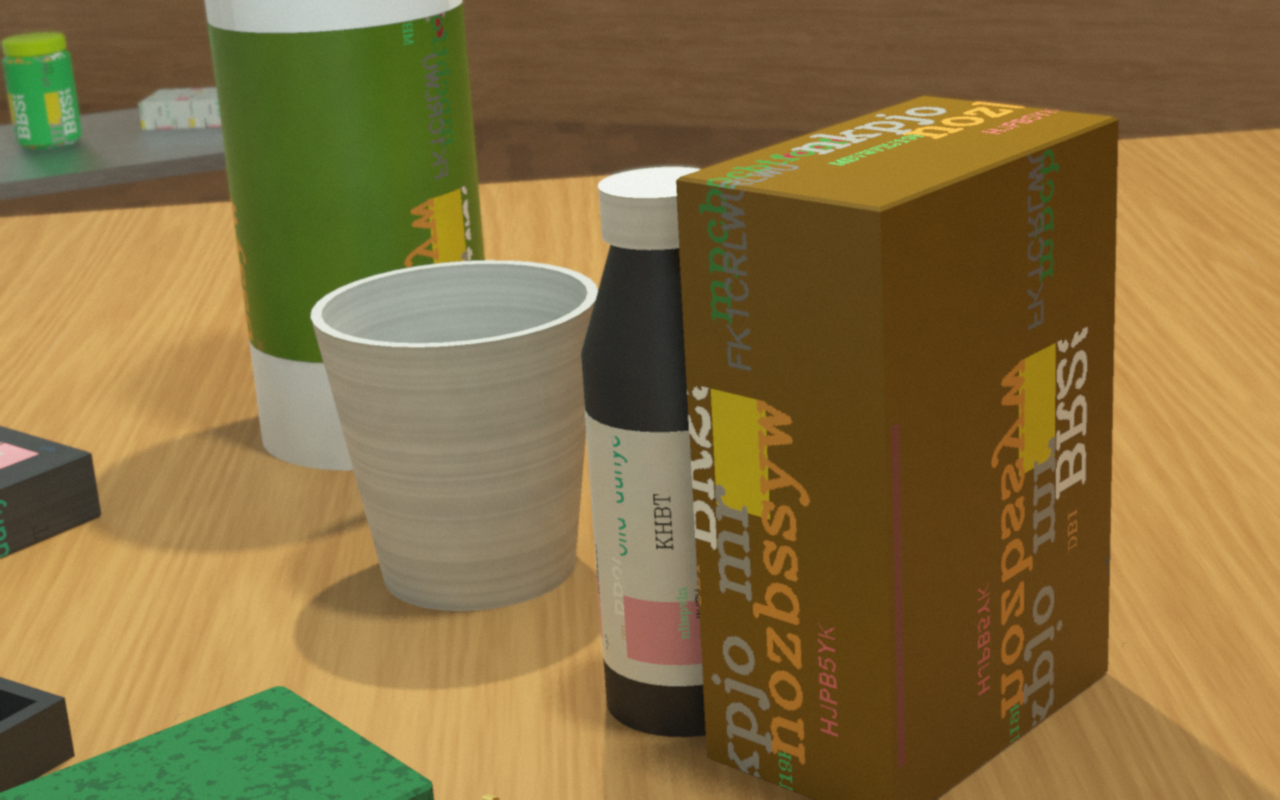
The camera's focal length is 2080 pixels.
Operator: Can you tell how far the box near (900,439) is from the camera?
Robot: 46.2 cm
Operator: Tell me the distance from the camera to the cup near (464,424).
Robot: 59.0 cm
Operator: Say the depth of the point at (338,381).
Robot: 60.3 cm
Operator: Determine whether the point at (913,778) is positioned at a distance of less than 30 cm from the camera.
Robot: no
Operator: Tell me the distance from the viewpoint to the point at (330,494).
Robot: 71.4 cm
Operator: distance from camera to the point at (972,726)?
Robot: 51.0 cm
